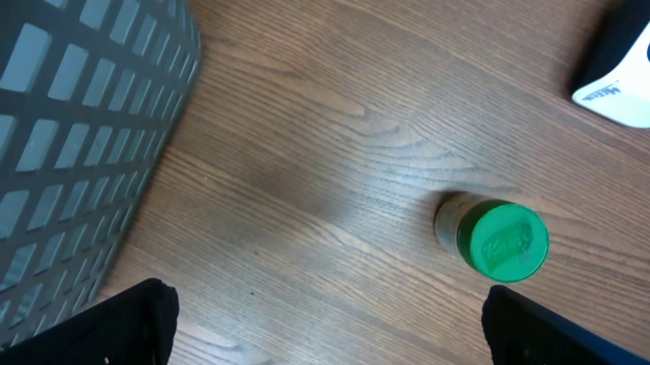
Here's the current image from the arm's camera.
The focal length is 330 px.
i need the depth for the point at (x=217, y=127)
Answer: 33.6 centimeters
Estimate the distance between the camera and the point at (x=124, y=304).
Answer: 7.6 centimeters
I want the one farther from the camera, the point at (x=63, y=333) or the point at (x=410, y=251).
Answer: The point at (x=410, y=251)
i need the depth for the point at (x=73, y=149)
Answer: 17.8 centimeters
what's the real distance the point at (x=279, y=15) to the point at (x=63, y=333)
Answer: 33.3 centimeters
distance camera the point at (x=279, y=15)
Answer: 33.0 centimeters
